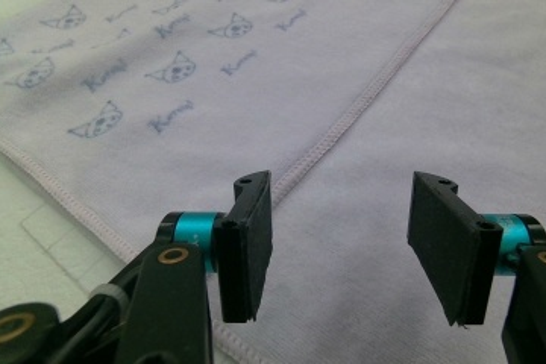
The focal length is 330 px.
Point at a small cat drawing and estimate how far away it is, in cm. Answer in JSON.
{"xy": [105, 122], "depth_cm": 18.8}
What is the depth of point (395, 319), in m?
0.122
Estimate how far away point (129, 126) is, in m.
0.185
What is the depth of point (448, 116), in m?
0.178
